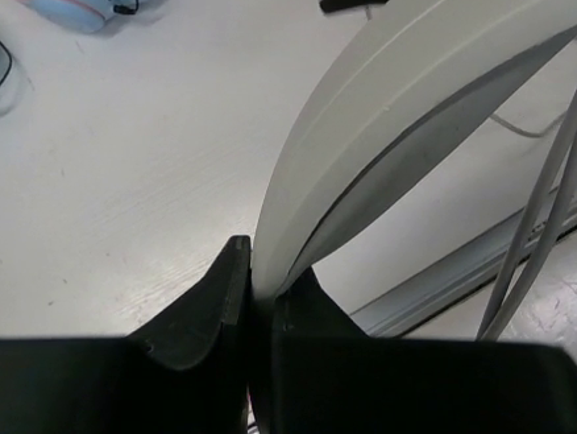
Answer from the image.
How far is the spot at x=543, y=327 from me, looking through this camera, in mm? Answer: 474 mm.
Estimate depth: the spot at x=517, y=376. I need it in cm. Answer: 3.3 cm.
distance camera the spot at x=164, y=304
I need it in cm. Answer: 51.1 cm.
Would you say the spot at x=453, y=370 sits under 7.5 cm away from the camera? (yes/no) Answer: Yes.
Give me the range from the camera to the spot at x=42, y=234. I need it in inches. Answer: 20.7 in.
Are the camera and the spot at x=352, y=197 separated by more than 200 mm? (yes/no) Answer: No.
